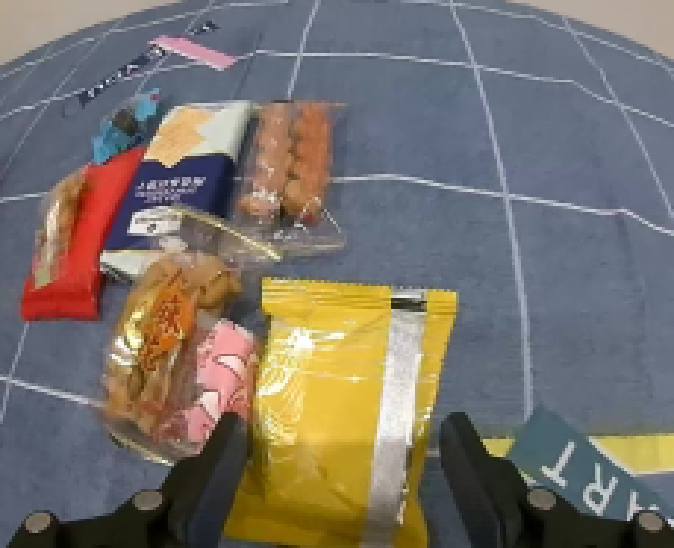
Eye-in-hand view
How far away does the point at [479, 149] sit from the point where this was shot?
~8.2 in.

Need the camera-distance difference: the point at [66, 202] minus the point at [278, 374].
~1.6 in.

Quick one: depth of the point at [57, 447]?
~5.5 in.

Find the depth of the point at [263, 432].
~4.8 in.

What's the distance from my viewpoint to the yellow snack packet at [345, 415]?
~4.9 in.

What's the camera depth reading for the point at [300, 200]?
~6.9 in.

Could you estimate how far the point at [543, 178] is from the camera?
~7.8 in.

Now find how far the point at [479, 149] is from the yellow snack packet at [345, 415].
~6.4 in.

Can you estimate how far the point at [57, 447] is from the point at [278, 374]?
~4.6 in.

